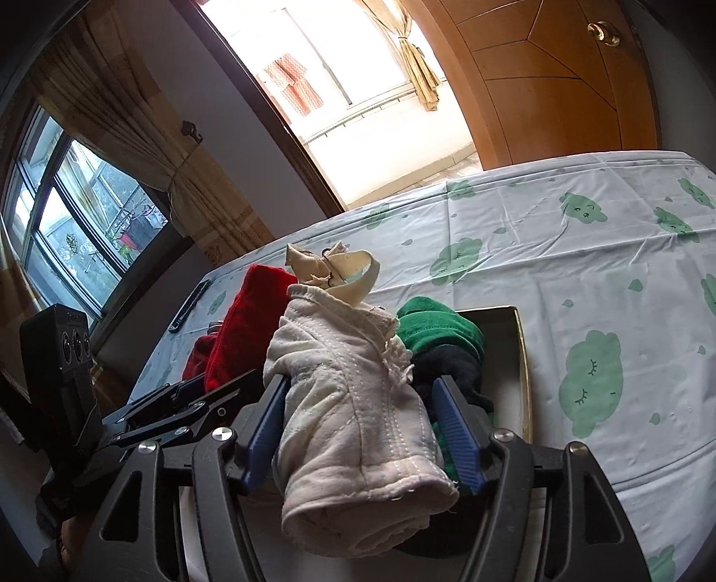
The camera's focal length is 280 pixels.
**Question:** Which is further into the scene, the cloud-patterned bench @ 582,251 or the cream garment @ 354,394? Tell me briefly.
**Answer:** The cloud-patterned bench, I'd say.

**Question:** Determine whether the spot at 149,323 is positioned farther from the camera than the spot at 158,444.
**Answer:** Yep

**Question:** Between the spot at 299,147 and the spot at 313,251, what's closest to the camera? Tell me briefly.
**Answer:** The spot at 313,251 is the nearer one.

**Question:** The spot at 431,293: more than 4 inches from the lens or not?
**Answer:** Yep

